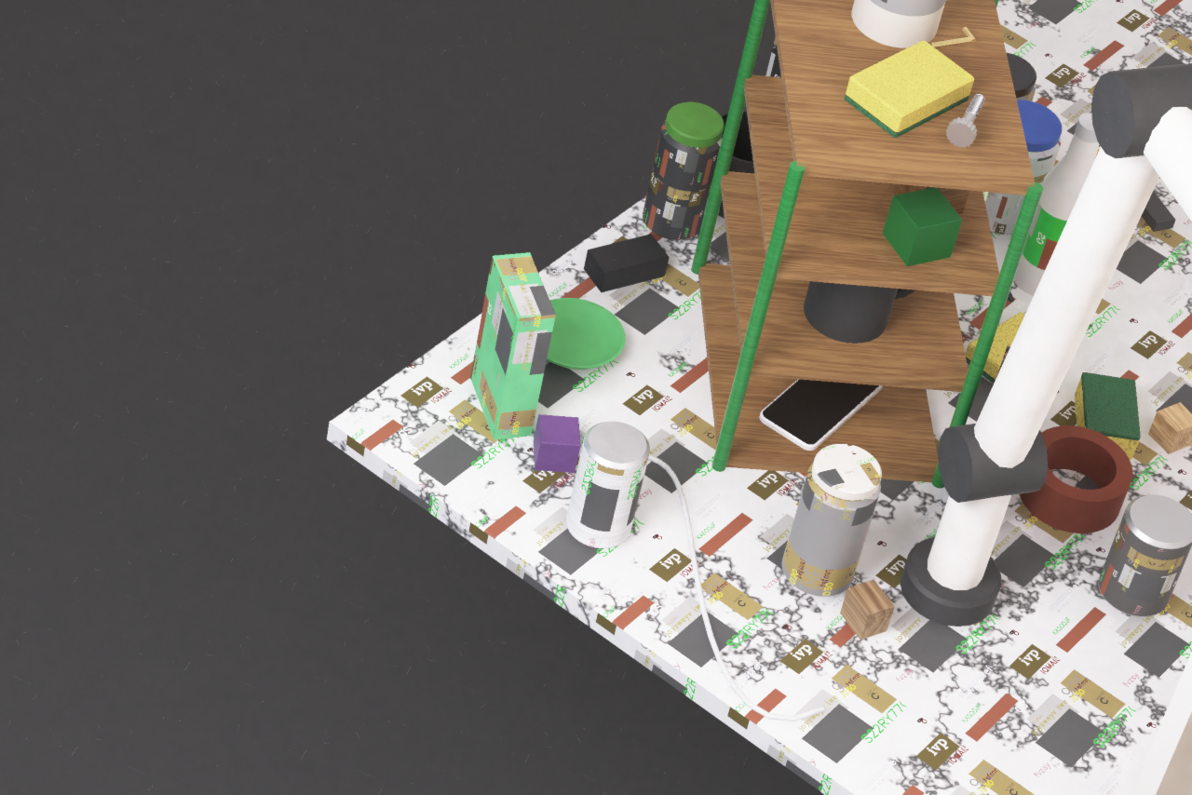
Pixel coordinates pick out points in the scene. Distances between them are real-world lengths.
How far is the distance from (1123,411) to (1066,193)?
0.25 metres

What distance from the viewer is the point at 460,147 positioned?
4.72m

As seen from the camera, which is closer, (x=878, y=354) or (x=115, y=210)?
(x=878, y=354)

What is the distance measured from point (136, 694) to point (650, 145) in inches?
50.68

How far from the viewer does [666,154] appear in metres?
3.60

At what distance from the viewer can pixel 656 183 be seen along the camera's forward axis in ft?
11.93

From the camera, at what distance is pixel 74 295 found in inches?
172.41

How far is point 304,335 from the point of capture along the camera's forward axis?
4394mm

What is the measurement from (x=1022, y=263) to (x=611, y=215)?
1.07 m

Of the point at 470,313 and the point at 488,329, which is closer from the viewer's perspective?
the point at 488,329

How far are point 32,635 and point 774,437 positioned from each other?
1015mm

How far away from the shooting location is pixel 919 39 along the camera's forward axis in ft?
10.86

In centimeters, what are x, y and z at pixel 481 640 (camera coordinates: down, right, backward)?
(29.7, -13.9, -405.9)

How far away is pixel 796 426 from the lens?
346.8 centimetres

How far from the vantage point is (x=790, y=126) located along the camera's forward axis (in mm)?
3203

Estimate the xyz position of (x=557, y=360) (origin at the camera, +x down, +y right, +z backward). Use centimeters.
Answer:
(-3.9, -4.1, -350.3)

